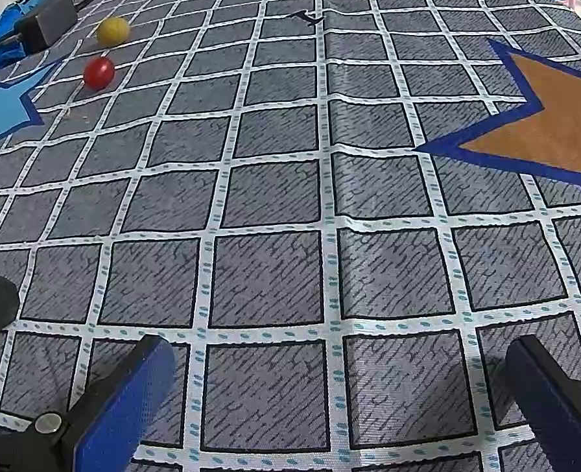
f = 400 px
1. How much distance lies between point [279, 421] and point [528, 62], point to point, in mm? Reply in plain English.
approx 233 millimeters
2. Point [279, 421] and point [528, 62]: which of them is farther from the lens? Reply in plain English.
Point [528, 62].
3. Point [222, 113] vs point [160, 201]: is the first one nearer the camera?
No.
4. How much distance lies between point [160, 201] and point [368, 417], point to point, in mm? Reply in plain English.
Around 115 millimeters.
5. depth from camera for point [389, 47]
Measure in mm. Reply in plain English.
217 millimeters.
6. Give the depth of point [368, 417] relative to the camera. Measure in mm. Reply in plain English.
Point [368, 417] sits about 102 millimeters away.
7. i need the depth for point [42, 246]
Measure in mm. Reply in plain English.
I'd say 156 millimeters.
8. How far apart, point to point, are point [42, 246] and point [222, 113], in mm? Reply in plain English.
I get 110 millimeters.
